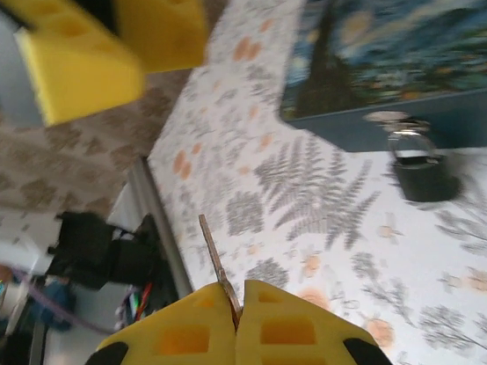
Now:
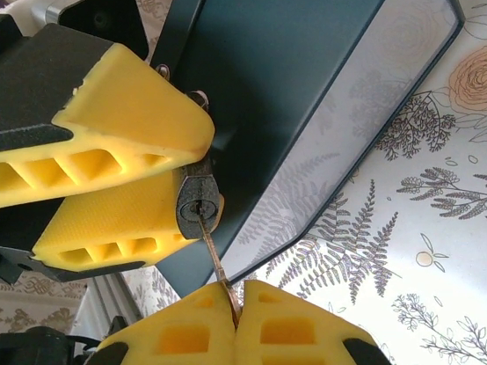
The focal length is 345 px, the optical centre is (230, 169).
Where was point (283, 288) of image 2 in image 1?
[279, 225]
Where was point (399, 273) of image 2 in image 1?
[366, 237]
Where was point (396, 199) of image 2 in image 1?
[380, 180]
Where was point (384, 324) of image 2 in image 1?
[343, 270]
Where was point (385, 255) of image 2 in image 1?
[360, 221]
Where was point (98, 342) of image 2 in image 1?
[130, 232]
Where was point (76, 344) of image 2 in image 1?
[113, 230]
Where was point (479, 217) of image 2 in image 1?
[433, 212]
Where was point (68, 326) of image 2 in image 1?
[104, 213]
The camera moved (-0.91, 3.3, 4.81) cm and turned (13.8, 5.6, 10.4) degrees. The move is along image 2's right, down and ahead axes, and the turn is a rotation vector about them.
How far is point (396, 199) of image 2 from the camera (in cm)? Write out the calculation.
Same point in image 1: (380, 180)
Lens distortion: small
With the camera's turn undone = (380, 180) rotated by (-13.8, -5.6, -10.4) degrees = (352, 239)
Disparity in x = 352 - 396 = -44 px
Pixels from centre = 352 - 230 = 122 px
Depth = (focal length * move right - pixels from centre * move ahead) / disparity = (345 * (-0.91) - 122 * 4.81) / (-44) = (-313.95 - 586.82) / (-44) = -900.77 / (-44) = 20.5 cm
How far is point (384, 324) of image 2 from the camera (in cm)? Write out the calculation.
Same point in image 1: (343, 270)
Lens distortion: small
With the camera's turn undone = (343, 270) rotated by (-13.8, -5.6, -10.4) degrees = (341, 342)
Disparity in x = 341 - 384 = -43 px
Pixels from centre = 341 - 230 = 111 px
Depth = (focal length * move right - pixels from centre * move ahead) / disparity = (345 * (-0.91) - 111 * 4.81) / (-43) = (-313.95 - 533.91) / (-43) = -847.86 / (-43) = 19.7 cm
